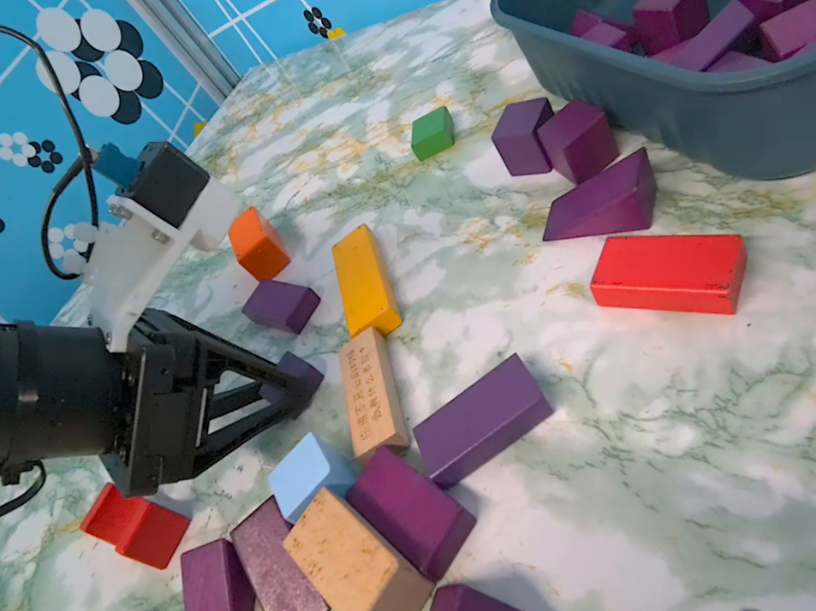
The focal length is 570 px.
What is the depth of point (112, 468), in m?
0.28
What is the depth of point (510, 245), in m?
0.33
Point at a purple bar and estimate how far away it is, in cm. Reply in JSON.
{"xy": [220, 598], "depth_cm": 26.2}
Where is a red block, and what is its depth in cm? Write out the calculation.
Pixel: (670, 274)
Opposite edges: (668, 236), (668, 310)
Apparent size = 310 − 236 = 74 px
Physical size ≈ 3.2 cm
Distance = focal length × physical size ÷ apparent size = 570 × 3.2 ÷ 74 = 24.6 cm
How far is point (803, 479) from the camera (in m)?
0.19
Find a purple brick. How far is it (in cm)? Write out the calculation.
Pixel: (499, 409)
Opposite edges: (424, 463), (535, 381)
Apparent size = √((535 − 424)² + (463 − 381)²) = 138 px
Physical size ≈ 5.9 cm
Distance = focal length × physical size ÷ apparent size = 570 × 5.9 ÷ 138 = 24.4 cm
